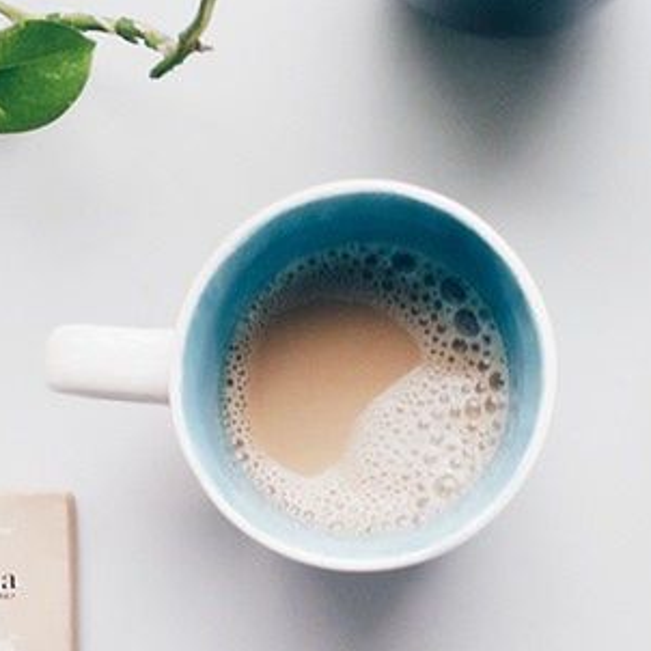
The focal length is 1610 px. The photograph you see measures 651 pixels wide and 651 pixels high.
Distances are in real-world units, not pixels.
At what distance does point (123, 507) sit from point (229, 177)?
143 mm

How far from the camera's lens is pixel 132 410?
2.19 ft

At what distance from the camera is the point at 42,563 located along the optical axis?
0.66 m

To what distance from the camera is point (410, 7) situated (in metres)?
0.66

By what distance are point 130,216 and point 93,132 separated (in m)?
0.04

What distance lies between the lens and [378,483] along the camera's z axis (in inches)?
24.8

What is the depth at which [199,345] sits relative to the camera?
22.7 inches

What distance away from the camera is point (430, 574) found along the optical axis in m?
0.66

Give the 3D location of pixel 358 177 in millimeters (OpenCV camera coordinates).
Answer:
(14, -61, 671)

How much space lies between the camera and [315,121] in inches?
26.4

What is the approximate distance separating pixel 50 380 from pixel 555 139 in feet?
0.78

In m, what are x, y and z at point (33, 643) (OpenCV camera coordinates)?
(-0.12, 0.13, 0.66)

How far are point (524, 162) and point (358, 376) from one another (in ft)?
0.37

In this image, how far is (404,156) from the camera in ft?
2.19

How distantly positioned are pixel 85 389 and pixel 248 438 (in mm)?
93

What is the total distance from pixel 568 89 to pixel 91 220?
8.0 inches

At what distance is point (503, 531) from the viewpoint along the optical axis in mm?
660

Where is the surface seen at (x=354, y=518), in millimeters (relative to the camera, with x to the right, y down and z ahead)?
(11, 75, 627)
